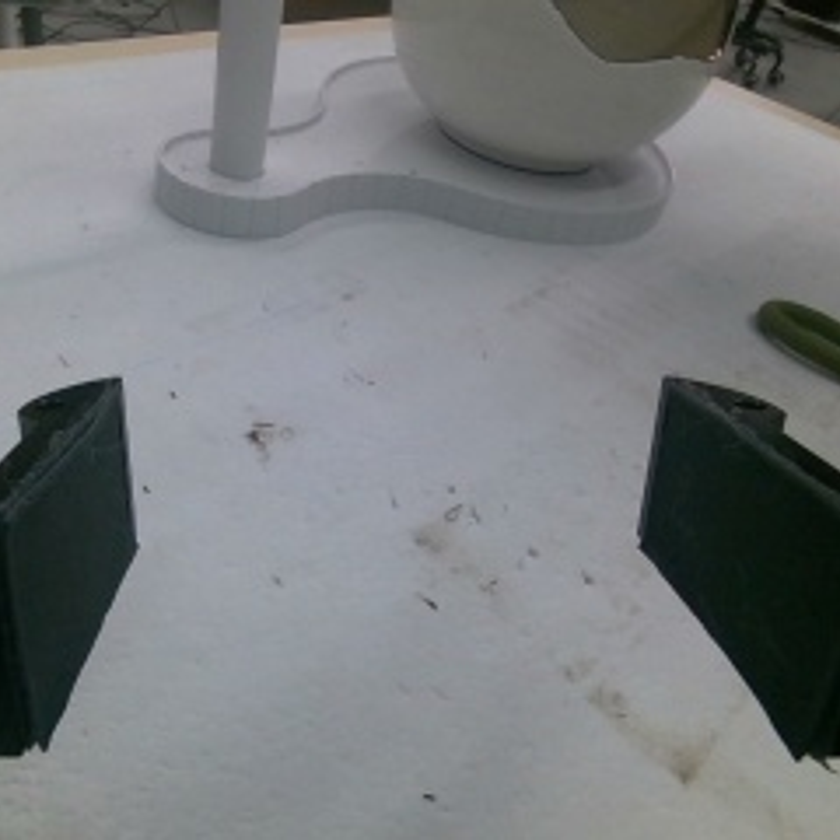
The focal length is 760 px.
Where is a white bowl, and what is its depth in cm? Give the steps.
Location: (551, 78)
Edge pixels: (414, 85), (705, 85)
Size in the image = 705 − 414 = 291 px
Physical size ≈ 11.2 cm
Distance = focal length × physical size / size in the image = 760 × 11.2 / 291 = 29.3 cm
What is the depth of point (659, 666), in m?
0.168
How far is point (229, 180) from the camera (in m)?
0.272
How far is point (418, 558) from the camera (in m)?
0.178
